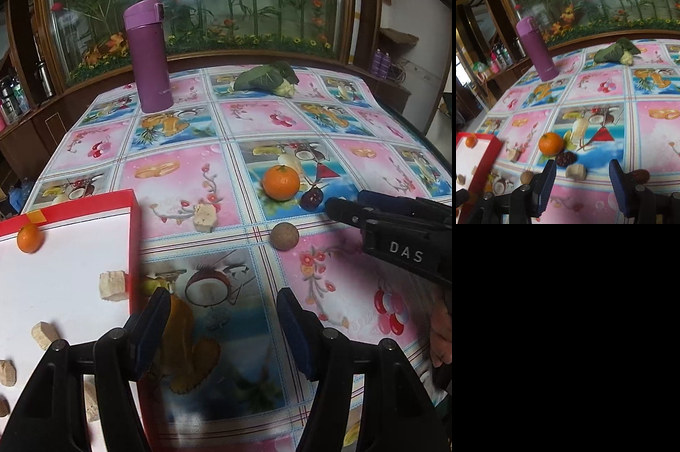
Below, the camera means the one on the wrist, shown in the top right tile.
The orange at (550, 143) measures 3.5 cm across.
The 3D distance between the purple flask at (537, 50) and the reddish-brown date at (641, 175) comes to 40.3 cm.
